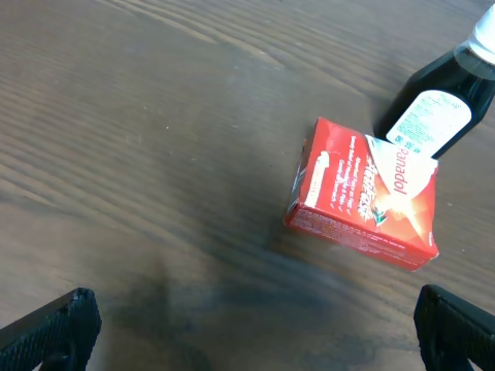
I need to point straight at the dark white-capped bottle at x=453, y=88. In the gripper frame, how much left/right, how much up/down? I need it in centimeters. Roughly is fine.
12cm right, then 4cm up.
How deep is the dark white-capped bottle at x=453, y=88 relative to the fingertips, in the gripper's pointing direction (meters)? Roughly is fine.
0.13m.
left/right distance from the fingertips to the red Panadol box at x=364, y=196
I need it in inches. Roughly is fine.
3in right.
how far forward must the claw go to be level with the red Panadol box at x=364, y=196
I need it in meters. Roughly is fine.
0.10m.
